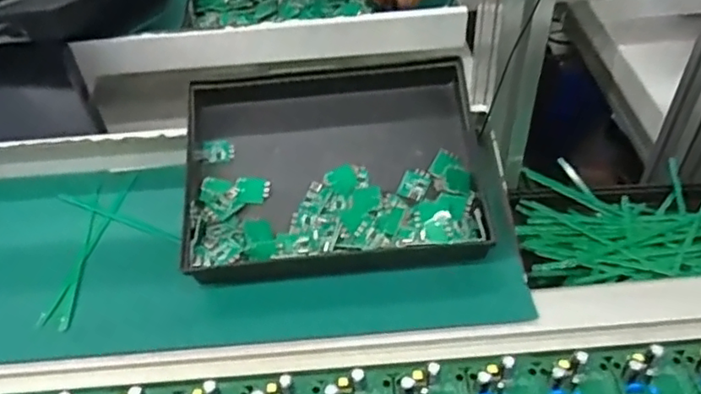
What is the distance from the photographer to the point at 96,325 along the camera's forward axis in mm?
431

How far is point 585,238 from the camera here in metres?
0.571

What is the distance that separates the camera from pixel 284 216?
0.467 m

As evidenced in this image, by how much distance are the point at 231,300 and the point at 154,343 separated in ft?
0.202

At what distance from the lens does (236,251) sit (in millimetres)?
437

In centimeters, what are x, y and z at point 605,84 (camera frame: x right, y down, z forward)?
(37.9, -16.7, 88.9)

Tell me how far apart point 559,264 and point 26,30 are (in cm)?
52.2

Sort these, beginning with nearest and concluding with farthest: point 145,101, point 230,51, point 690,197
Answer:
1. point 690,197
2. point 230,51
3. point 145,101

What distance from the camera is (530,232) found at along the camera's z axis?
0.581m

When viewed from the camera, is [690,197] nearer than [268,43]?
Yes

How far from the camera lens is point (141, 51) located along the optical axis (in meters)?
0.644

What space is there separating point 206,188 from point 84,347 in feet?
0.481

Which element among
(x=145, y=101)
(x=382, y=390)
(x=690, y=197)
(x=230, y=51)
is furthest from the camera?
(x=145, y=101)

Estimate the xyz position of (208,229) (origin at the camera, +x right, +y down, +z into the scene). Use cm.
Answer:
(-10.7, 2.5, 45.2)

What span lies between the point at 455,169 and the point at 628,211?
22.0 cm

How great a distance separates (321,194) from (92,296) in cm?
18.8

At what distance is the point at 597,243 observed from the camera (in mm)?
563

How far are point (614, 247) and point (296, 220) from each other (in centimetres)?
30.4

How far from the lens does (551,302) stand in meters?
0.420

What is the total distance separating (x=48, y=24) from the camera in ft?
1.774

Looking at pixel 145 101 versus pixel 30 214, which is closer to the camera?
pixel 30 214

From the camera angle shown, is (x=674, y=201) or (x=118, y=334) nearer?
(x=118, y=334)

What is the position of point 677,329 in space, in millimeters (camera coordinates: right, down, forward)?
(220, 89, 403)
